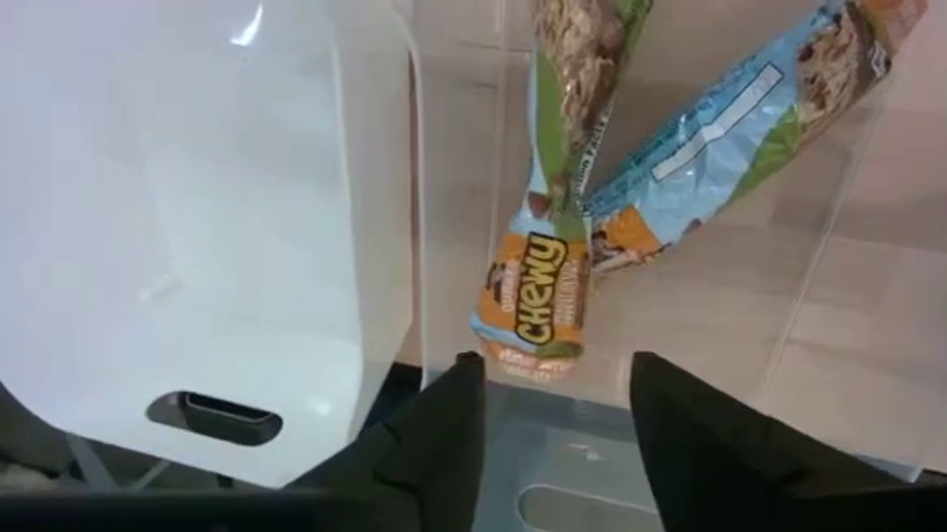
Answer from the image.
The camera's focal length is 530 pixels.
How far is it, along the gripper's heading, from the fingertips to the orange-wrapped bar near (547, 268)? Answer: about 5.1 cm
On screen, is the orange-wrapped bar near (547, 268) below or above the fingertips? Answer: above
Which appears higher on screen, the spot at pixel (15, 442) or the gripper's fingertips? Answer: the gripper's fingertips
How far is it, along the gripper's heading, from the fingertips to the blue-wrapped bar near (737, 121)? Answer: about 5.9 cm
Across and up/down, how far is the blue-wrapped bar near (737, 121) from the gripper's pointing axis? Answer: right by 5.1 cm, then up by 4.8 cm
